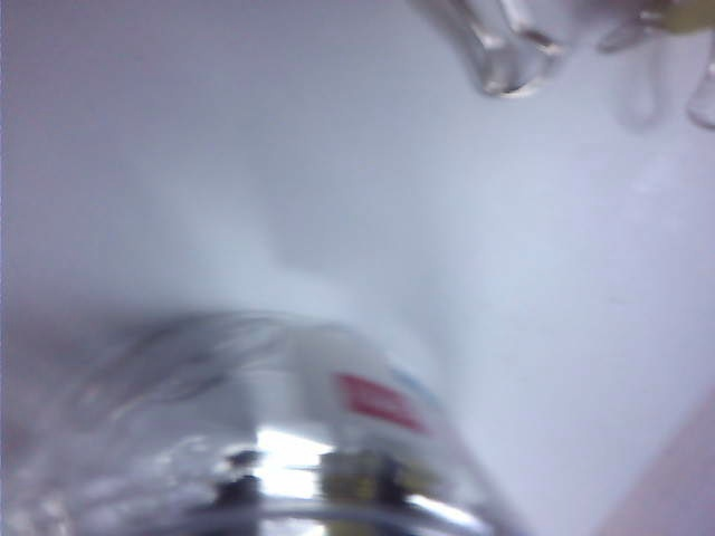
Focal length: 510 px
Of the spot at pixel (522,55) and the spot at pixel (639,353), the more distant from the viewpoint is the spot at pixel (639,353).
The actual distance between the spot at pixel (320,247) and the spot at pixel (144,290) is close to 35 millimetres.
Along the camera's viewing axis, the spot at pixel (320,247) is 104 millimetres out.
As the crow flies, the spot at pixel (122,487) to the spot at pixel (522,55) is 120 millimetres.
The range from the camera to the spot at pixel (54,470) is 103 millimetres.
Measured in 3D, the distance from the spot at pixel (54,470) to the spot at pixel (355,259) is 75 millimetres.
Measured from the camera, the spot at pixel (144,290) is 98 millimetres away.
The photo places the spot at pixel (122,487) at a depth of 103 millimetres.
